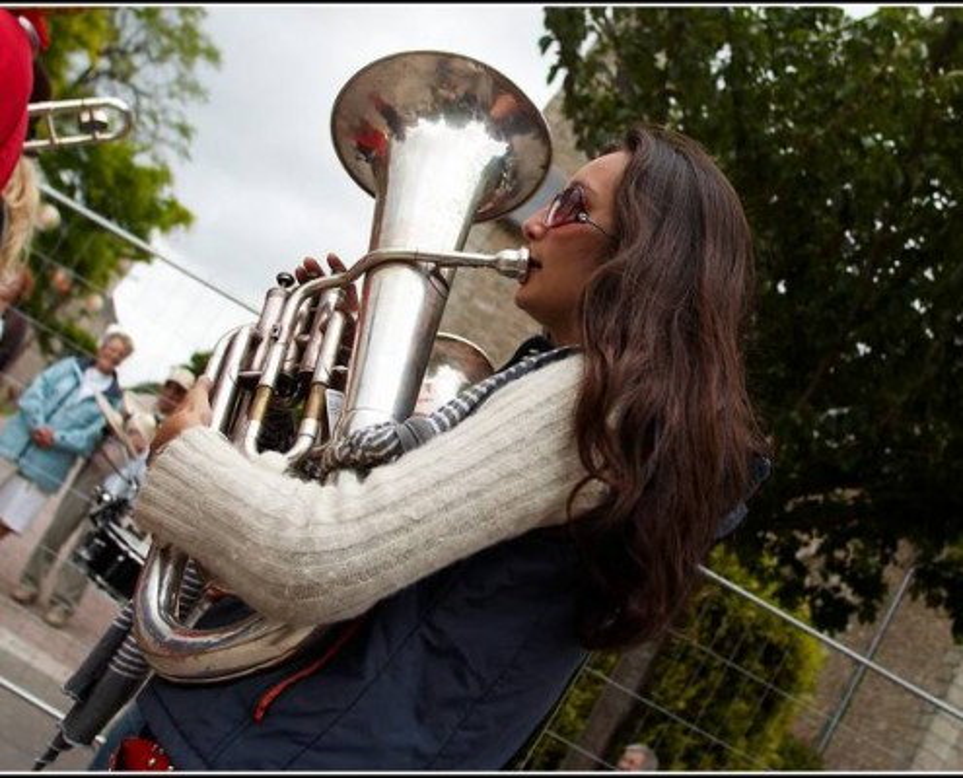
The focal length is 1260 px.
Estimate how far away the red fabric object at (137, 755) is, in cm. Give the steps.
Opposite edges: (109, 767), (173, 767)
Physical span ≈ 8.1 cm
Apparent span = 173 − 109 = 64 px
Depth = focal length × physical span / apparent span = 1260 × 8.1 / 64 = 159.5 cm
